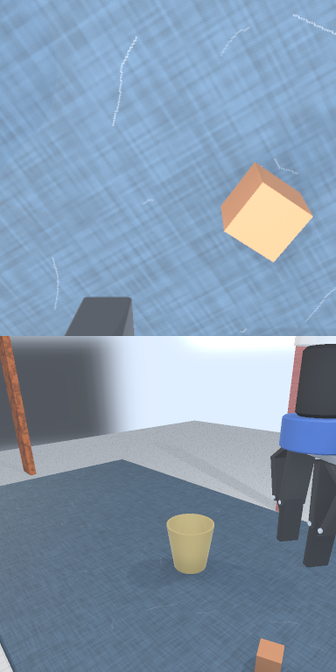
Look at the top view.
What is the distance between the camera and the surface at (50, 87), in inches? 8.2 inches
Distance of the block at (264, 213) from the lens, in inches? 7.6 inches
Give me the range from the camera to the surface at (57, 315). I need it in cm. 24.6 centimeters
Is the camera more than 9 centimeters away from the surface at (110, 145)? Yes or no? yes
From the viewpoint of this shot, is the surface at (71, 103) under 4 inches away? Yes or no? no
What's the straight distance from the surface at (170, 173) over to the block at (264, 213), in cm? 4.8 centimeters
